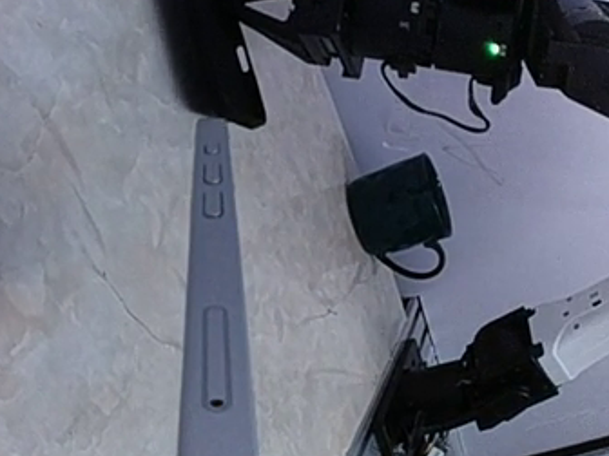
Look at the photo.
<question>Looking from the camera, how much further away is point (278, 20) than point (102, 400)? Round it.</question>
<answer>I'd say 18 cm.</answer>
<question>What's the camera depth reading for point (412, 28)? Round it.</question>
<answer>About 39 cm from the camera.</answer>
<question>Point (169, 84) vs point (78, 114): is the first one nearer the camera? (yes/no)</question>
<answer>No</answer>
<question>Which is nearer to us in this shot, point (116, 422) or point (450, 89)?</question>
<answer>Pretty sure it's point (116, 422).</answer>
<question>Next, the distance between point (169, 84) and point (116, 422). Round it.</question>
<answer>It's about 21 cm.</answer>
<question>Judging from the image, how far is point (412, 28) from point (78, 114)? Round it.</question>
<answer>Roughly 22 cm in a straight line.</answer>
